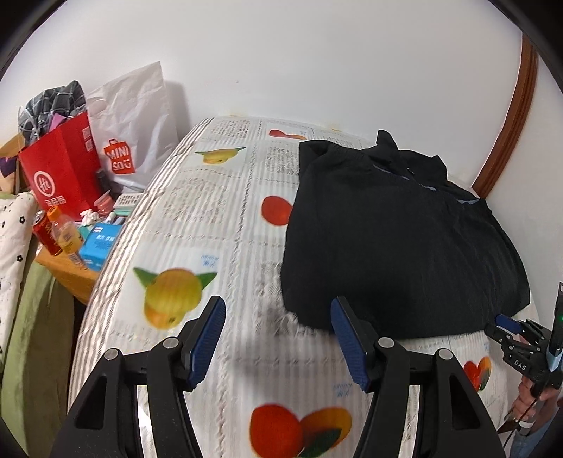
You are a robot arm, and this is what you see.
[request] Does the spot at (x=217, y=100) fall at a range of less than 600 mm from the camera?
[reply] yes
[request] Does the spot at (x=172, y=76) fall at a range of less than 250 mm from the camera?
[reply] no
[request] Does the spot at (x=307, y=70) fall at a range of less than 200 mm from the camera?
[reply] no
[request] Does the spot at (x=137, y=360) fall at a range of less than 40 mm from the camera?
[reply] no
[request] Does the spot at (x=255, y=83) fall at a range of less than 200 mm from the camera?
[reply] no
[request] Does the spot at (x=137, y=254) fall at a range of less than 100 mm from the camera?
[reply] no
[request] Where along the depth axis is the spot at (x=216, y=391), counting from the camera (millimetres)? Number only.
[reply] 130
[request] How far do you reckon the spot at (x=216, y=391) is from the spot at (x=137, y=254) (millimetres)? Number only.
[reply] 157
